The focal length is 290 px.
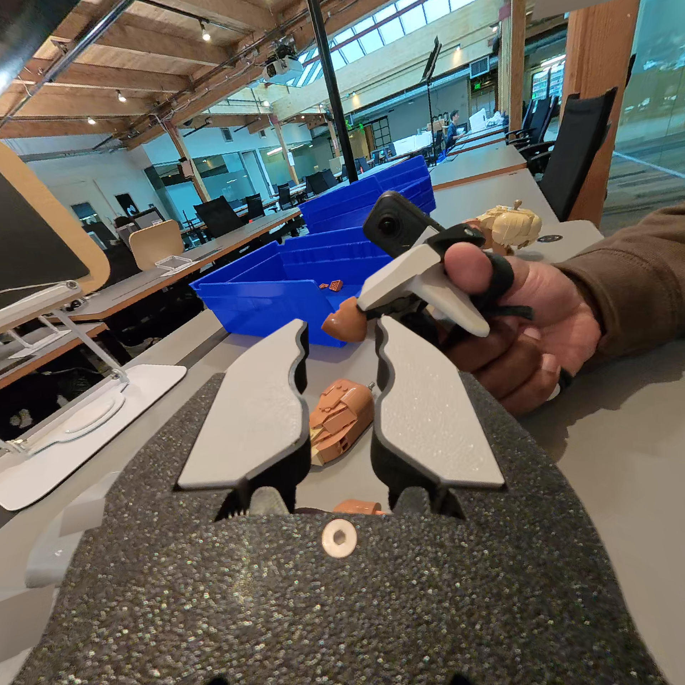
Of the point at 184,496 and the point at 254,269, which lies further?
the point at 254,269

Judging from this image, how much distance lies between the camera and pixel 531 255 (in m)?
0.446

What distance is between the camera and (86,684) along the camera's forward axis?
0.119 ft

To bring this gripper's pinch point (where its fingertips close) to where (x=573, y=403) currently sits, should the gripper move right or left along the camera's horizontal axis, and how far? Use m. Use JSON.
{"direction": "right", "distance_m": 0.176}

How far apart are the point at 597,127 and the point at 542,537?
977 millimetres

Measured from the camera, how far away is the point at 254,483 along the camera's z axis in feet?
0.210

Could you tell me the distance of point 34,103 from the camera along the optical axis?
4.398 meters

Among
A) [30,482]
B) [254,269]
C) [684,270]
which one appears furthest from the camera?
[254,269]

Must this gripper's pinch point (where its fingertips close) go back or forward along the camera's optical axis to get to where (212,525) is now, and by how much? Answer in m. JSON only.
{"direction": "back", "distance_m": 0.092}

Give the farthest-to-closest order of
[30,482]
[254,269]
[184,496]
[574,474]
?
[254,269] > [30,482] > [574,474] > [184,496]

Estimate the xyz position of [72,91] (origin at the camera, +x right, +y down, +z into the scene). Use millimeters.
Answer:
(-4420, -4105, 4707)

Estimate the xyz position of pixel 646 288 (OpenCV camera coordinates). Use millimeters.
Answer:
(216, -38, 204)

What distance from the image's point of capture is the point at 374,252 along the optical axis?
48.5 centimetres

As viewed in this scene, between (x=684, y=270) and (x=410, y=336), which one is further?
(x=684, y=270)

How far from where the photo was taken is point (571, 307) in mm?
194

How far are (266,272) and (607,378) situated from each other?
0.540 m

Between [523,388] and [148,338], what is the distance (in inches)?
93.07

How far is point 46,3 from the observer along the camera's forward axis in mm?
2033

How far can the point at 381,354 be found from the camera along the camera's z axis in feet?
0.333

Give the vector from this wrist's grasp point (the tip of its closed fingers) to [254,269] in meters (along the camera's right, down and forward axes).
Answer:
(-0.171, -0.133, 0.420)

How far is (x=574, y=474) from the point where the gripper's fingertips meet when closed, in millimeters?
175

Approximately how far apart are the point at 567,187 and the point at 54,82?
643.5 centimetres

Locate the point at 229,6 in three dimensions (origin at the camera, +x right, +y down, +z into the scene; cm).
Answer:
(-157.9, -469.1, 401.8)

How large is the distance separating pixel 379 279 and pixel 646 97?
221.05 inches

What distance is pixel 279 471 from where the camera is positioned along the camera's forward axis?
2.71 inches

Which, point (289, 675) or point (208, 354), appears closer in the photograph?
point (289, 675)

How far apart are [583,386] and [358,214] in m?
0.590
